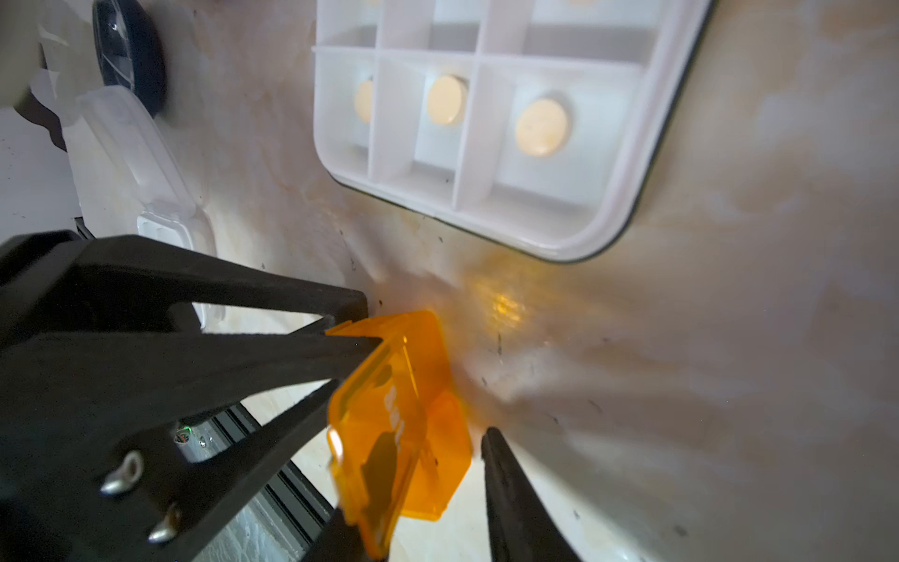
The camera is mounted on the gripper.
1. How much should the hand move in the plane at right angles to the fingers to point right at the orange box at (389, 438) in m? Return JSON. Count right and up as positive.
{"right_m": -0.013, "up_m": 0.019}
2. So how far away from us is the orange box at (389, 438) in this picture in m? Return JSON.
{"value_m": 0.078}
